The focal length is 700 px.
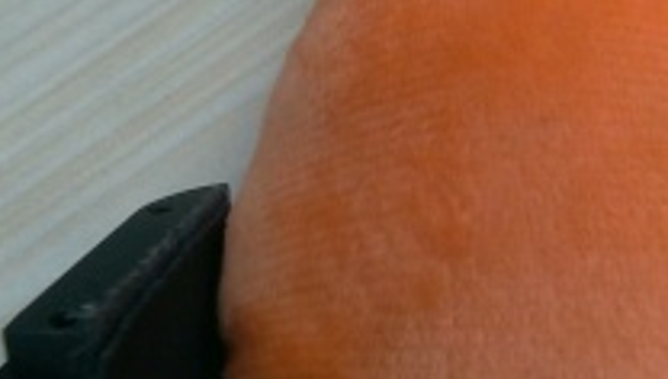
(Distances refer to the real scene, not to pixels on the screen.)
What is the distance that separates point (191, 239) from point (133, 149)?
0.180 ft

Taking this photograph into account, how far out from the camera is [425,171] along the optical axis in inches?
2.82

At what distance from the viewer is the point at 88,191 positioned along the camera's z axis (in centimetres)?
13.2

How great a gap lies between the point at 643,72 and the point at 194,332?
0.058 m

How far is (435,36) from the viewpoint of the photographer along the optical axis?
7.6 cm

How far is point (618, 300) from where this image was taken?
0.188 feet

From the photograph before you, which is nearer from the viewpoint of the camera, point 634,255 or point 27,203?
point 634,255

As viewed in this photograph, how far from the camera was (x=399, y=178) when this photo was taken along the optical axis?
7.3 centimetres

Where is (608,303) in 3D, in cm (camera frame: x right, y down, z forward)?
(2.4, 1.0, 5.9)

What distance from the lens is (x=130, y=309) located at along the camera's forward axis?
72 millimetres

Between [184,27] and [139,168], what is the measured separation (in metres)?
0.030

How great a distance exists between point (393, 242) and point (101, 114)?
0.092 m

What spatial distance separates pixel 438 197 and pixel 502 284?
13 millimetres

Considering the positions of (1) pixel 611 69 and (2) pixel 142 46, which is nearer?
(1) pixel 611 69

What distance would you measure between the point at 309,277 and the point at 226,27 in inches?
3.38

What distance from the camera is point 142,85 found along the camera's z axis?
0.138m

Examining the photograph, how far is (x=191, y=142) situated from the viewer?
132mm

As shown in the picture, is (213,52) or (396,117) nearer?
(396,117)

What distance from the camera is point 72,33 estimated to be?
0.145 m

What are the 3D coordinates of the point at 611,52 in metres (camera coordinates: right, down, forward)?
(0.029, -0.015, 0.070)

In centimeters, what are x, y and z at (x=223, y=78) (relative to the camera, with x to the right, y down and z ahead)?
(-2.0, -2.1, 13.6)
